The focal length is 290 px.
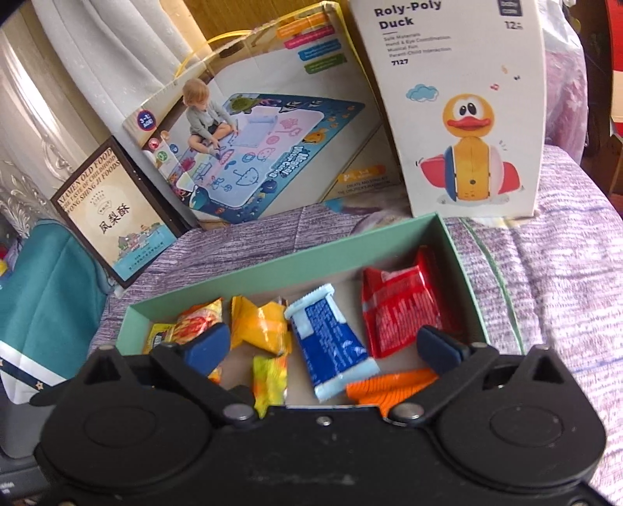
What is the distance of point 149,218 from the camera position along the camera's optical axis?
1.370 feet

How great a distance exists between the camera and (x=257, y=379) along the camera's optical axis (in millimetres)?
219

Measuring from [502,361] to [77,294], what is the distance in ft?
2.10

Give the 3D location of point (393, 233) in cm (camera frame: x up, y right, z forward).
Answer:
(1.9, 5.8, 23.3)

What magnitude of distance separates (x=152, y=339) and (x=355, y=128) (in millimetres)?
349

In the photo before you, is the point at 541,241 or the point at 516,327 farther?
the point at 541,241

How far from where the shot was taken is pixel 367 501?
33 millimetres

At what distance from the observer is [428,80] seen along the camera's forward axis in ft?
0.58

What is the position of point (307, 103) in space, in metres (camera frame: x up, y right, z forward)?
(0.163, -0.016, 0.276)

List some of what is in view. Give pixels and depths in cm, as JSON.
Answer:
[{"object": "orange wrapper", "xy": [389, 385], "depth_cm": 18.7}]

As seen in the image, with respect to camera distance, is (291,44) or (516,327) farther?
(291,44)

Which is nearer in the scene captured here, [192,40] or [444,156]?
[444,156]

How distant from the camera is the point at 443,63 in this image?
6.31 inches

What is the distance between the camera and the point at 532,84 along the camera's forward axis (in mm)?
143

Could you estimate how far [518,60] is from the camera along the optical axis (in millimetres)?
134

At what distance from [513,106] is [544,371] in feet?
0.66

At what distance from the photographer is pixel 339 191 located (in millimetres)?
363

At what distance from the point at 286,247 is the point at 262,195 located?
0.279 feet
